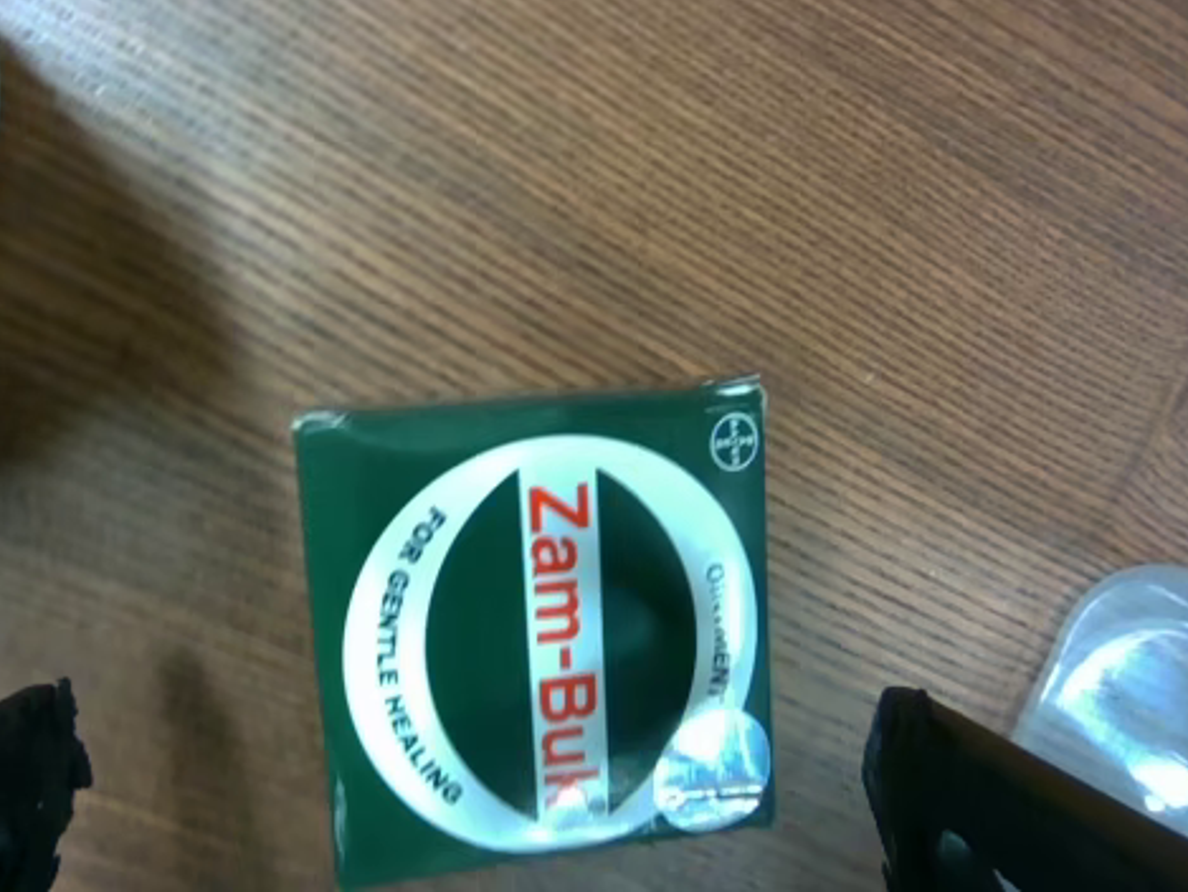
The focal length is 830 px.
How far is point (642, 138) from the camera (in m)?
0.133
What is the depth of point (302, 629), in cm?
12.8
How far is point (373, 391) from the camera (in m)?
0.128
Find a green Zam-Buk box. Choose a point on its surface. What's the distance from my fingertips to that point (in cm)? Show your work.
Where the fingertips would meet: pixel (469, 729), depth ≈ 9.5 cm
Green Zam-Buk box: pixel (535, 528), depth ≈ 10.3 cm
Ahead = object depth - fingertip depth = 10.3 - 9.5 = 0.8 cm
Right of the fingertips ≈ 0.8 cm
Down from the fingertips ≈ -2.2 cm
Total distance = √(ahead² + right² + down²) = √(0.8² + 0.8² + (-2.2)²) = 2.5 cm
